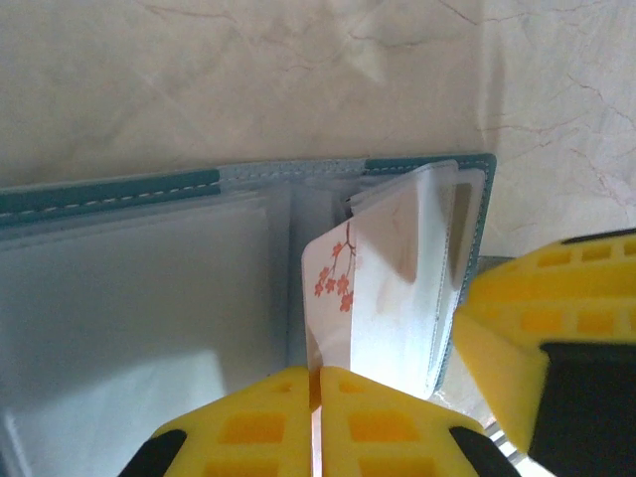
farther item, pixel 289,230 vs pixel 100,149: pixel 289,230
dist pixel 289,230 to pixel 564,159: 13.5 centimetres
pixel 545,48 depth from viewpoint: 13.3 centimetres
